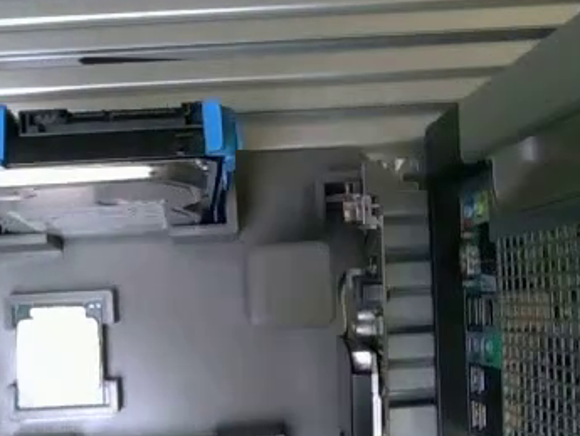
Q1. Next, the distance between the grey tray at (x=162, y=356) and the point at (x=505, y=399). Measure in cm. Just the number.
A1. 17.0

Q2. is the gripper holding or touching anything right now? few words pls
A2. Nothing visible

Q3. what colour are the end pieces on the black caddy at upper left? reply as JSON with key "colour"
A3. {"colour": "blue"}

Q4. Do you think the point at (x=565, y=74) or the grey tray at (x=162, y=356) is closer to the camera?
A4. point at (x=565, y=74)

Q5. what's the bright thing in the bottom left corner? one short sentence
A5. It's a shiny, squarish chip-like part, possibly a CPU, sitting in a grey holder.

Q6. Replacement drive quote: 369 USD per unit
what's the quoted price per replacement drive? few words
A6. 369 USD per unit

